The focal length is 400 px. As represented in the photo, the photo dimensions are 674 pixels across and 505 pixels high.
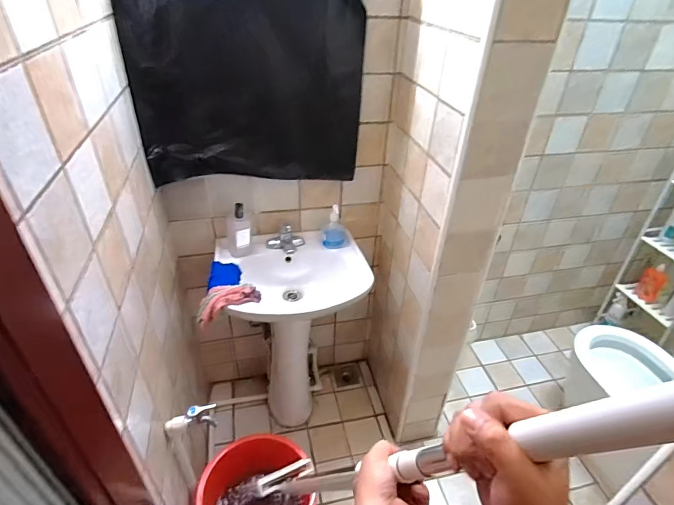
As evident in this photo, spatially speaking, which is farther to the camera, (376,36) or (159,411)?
(376,36)

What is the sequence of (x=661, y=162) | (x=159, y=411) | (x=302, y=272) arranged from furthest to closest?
1. (x=661, y=162)
2. (x=302, y=272)
3. (x=159, y=411)

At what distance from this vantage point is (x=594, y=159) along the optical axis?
1.679 m

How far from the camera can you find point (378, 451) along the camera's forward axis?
47.4cm

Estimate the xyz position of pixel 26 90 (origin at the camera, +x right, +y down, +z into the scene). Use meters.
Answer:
(-0.409, -0.214, 0.530)

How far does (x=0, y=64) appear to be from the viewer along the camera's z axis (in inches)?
18.91

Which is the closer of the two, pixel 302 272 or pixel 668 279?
pixel 302 272

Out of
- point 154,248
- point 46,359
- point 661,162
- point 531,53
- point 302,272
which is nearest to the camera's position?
point 46,359

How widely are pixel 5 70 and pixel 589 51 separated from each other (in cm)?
163.8

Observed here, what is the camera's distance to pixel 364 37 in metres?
1.167

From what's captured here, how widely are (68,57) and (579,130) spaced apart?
1662 mm

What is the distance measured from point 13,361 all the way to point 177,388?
1.008 m

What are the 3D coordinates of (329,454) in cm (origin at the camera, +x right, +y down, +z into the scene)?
(-3.1, 83.0, 166.0)

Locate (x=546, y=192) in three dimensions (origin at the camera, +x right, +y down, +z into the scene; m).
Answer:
(0.889, -0.256, 1.711)

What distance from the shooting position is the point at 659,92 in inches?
61.15

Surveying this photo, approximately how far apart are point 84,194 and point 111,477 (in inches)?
18.36

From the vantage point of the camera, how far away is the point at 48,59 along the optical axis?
0.614 metres

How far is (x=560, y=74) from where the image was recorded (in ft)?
4.665

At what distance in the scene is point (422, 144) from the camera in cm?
114.8

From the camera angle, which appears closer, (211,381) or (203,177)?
(203,177)

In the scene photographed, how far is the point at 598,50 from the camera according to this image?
1401 mm

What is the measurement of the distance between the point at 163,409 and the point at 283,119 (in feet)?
2.897

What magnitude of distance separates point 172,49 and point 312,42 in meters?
0.379
